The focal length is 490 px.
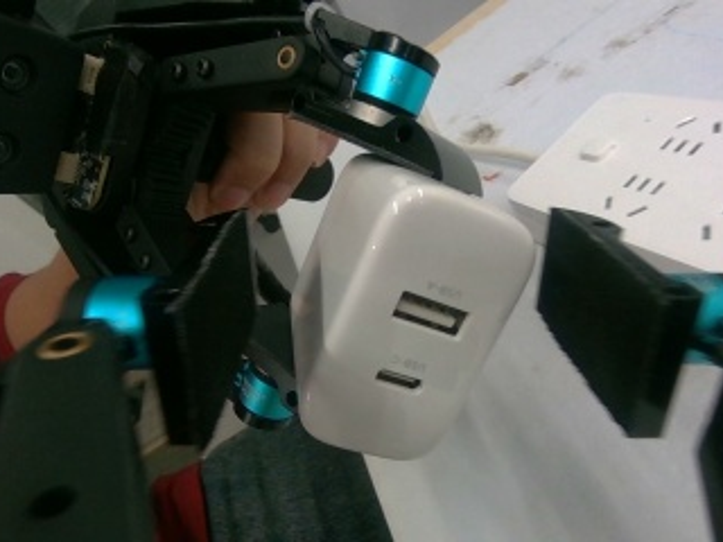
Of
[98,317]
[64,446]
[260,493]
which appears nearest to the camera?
[64,446]

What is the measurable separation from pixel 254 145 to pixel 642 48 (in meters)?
0.295

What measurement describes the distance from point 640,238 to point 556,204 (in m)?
0.045

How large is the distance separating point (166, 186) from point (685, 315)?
0.133 metres

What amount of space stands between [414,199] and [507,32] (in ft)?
1.405

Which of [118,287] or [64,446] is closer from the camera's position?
[64,446]

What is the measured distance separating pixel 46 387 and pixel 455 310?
6.7 cm

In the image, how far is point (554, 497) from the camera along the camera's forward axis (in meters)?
0.179

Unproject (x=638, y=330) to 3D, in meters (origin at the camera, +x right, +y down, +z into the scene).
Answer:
(0.045, 0.010, 0.079)

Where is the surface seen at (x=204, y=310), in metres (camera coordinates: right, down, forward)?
(-0.025, 0.006, 0.078)

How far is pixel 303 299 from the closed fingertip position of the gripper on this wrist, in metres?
0.023

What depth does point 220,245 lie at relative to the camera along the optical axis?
8.7 centimetres

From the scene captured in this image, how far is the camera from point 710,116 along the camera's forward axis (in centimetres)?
21.7

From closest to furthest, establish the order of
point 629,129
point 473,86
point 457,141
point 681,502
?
1. point 681,502
2. point 629,129
3. point 457,141
4. point 473,86

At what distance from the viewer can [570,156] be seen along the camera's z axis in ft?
0.814

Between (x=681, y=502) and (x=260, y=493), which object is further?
(x=260, y=493)

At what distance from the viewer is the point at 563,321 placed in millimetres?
103

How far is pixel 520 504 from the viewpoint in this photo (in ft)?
0.602

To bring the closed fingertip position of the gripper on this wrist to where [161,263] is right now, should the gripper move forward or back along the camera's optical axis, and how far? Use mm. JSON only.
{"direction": "forward", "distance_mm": 21}

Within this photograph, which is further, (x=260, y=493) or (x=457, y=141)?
(x=457, y=141)

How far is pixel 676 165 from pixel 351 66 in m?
0.168

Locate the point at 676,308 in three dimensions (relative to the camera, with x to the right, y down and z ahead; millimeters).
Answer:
(47, 6, 73)

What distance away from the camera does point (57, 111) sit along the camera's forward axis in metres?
0.133

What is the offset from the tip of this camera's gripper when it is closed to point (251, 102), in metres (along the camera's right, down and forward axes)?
(-0.036, -0.050, 0.013)

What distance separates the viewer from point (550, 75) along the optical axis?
36.1 centimetres

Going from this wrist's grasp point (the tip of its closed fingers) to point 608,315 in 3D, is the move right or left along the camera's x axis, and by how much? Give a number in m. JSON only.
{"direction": "right", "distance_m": 0.036}

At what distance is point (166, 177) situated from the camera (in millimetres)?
146
